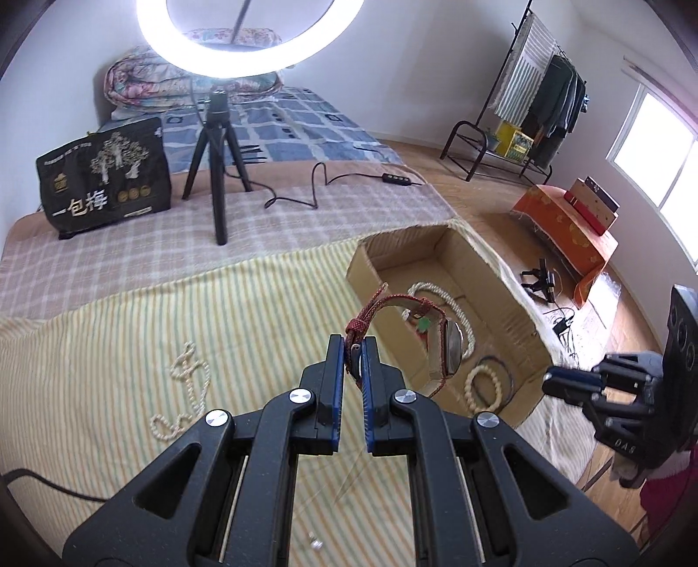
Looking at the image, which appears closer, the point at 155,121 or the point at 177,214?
the point at 155,121

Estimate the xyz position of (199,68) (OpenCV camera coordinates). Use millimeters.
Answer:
(-167, -230, 196)

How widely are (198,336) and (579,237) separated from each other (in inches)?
68.34

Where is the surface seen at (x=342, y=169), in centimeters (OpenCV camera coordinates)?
(-1.6, -22.8, 54.5)

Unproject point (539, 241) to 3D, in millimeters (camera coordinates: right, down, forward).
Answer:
(1212, -216, 1402)

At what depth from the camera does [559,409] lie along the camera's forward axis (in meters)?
0.273

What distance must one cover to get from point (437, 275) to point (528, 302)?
0.212m

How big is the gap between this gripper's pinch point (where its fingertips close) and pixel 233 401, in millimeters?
150

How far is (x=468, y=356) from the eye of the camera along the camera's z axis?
293 mm

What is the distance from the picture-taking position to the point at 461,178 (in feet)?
5.512

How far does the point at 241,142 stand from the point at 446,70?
173.1cm

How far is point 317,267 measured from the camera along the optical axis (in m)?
0.338

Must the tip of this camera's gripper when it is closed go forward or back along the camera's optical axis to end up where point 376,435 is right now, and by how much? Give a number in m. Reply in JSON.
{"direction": "back", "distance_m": 0.064}

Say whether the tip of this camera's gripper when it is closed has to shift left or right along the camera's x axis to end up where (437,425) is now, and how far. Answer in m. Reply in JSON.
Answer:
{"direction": "right", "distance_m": 0.024}

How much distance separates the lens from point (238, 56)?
205mm

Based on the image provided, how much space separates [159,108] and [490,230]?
1.612 meters

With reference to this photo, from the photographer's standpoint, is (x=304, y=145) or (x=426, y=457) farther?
(x=304, y=145)

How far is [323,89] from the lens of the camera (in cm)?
132.5

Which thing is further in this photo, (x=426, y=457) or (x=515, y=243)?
(x=515, y=243)

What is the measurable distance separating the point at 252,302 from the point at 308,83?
4.961 ft

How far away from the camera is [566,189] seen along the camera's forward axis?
2123 mm

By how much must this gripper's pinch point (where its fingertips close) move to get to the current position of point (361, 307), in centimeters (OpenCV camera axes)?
(1.3, 0.3, 18.2)

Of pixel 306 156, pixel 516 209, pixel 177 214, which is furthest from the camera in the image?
pixel 516 209

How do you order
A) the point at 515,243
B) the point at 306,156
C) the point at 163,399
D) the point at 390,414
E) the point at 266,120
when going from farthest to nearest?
the point at 515,243 > the point at 266,120 > the point at 306,156 > the point at 163,399 > the point at 390,414

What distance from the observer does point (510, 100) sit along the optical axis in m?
1.359

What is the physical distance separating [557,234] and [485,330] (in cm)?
143.1

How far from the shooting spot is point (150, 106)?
61.5 cm
